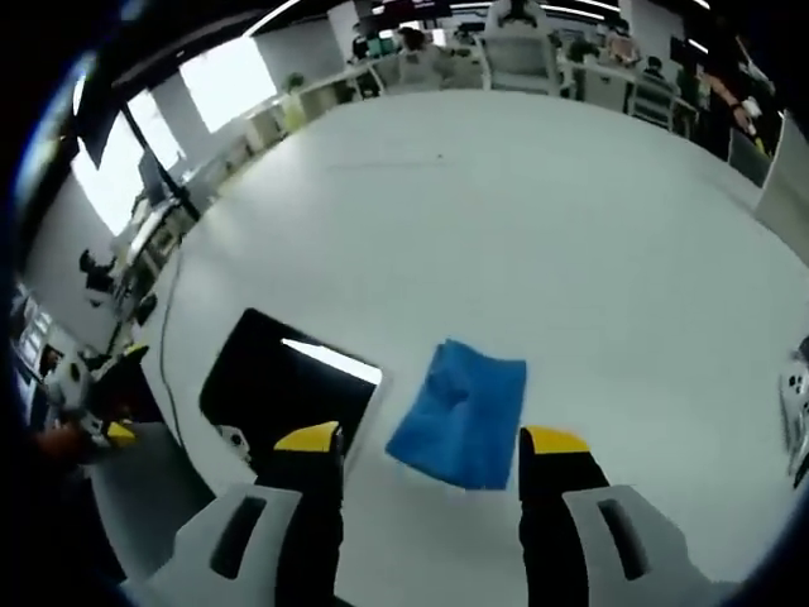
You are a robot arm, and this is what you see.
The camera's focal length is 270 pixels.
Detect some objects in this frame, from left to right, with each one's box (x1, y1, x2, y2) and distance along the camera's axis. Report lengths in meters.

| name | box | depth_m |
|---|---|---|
| black tablet | [200, 309, 382, 474] | 0.243 |
| blue cloth | [387, 340, 527, 489] | 0.180 |

